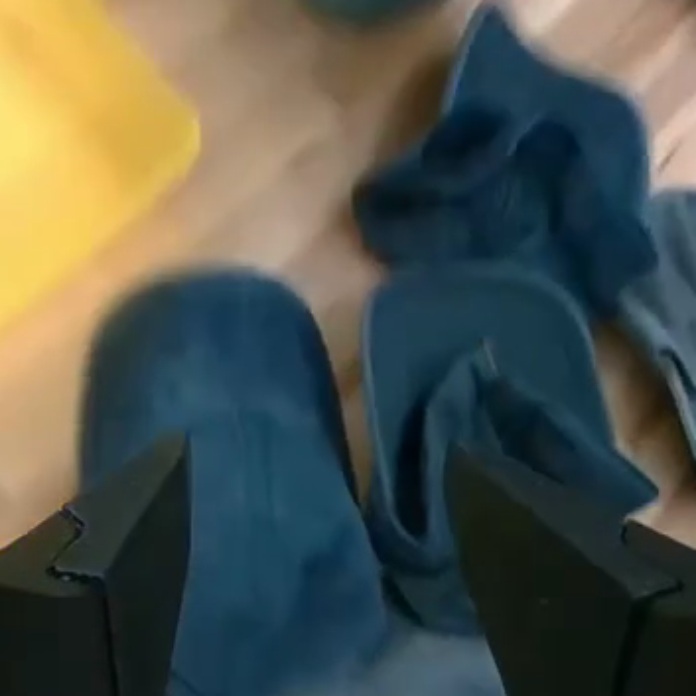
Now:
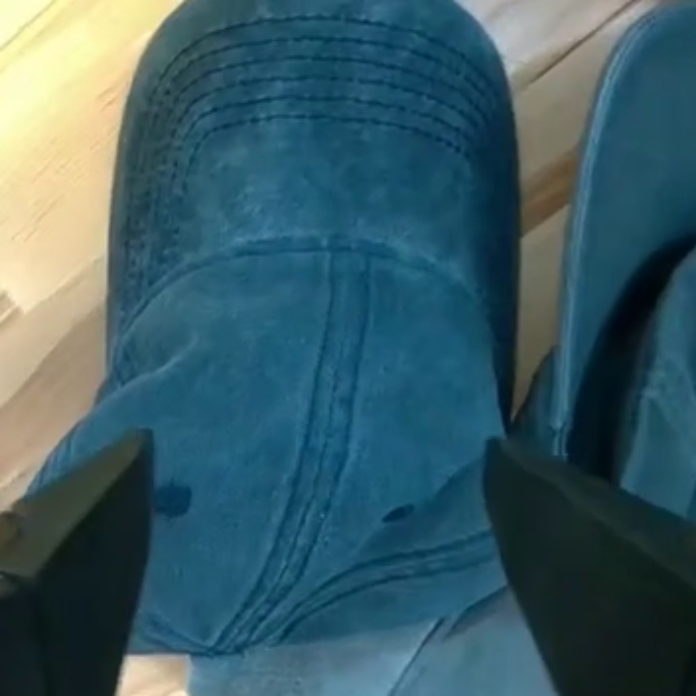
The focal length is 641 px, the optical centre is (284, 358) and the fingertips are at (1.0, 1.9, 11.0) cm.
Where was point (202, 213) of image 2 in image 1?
[153, 406]
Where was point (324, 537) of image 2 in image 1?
[277, 578]
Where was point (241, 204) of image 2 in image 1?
[179, 397]
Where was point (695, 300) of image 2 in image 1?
[442, 422]
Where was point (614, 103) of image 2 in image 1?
[370, 324]
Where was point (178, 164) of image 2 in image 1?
[133, 383]
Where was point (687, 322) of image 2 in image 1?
[441, 434]
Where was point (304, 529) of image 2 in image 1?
[264, 574]
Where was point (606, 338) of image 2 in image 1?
[401, 449]
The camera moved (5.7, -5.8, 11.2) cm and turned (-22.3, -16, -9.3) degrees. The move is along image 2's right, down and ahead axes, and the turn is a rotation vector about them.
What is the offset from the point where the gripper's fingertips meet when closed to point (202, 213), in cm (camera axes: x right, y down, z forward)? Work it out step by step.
Match in image 1: (153, 406)
Lens distortion: small
Corrected for the turn = (153, 406) rotated by (22.3, 16, 9.3) degrees = (348, 142)
Shift in x = 348 − 202 = 146 px
Pixels from centre = 348 − 284 = 64 px
Depth = (focal length × move right − pixels from centre × move ahead) ÷ shift = (641 × 5.7 − 64 × 11.2) ÷ 146 = (3653.7 − 716.8) ÷ 146 = 2936.9 ÷ 146 = 20.1 cm
Right of the camera = (x − centre x) × depth ÷ focal length = (202 − 284) × 20.1 ÷ 641 = -2.6 cm
Down from the camera = (y − centre y) × depth ÷ focal length = (213 − 358) × 20.1 ÷ 641 = -4.5 cm
Offset = (right, down, depth) − fingertips = (-2.6, -4.5, 20.1) − (1.0, 1.9, 11.0) = (-3.6, -6.4, 9.1) cm
Between the fingers? no
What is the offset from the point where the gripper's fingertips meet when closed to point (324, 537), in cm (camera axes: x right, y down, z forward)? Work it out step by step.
Match in image 1: (277, 578)
Lens distortion: small
Corrected for the turn = (277, 578) rotated by (22.3, 16, 9.3) degrees = (442, 333)
Shift in y = 333 − 537 = -204 px
Pixels from centre = 333 − 358 = -25 px
Depth = (focal length × move down − pixels from centre × move ahead) ÷ shift = (641 × (-5.8) − (-25) × 11.2) ÷ (-204) = (-3717.8 − (-280)) ÷ (-204) = -3437.8 ÷ (-204) = 16.9 cm
Right of the camera = (x − centre x) × depth ÷ focal length = (324 − 284) × 16.9 ÷ 641 = 1.1 cm
Down from the camera = (y − centre y) × depth ÷ focal length = (537 − 358) × 16.9 ÷ 641 = 4.7 cm
Offset = (right, down, depth) − fingertips = (1.1, 4.7, 16.9) − (1.0, 1.9, 11.0) = (0.1, 2.8, 5.9) cm
Between the fingers? no
